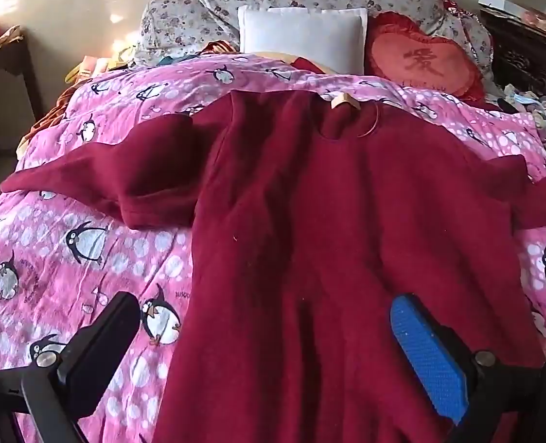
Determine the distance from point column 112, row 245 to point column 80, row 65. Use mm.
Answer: Looks like 1331 millimeters.
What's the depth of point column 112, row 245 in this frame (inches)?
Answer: It's 11.0 inches away.
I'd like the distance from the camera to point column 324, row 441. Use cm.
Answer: Roughly 15.7 centimeters.
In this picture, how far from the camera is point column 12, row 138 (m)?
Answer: 1.471 meters, roughly.
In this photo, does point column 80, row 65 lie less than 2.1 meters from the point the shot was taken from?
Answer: Yes
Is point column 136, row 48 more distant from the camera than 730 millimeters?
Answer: Yes
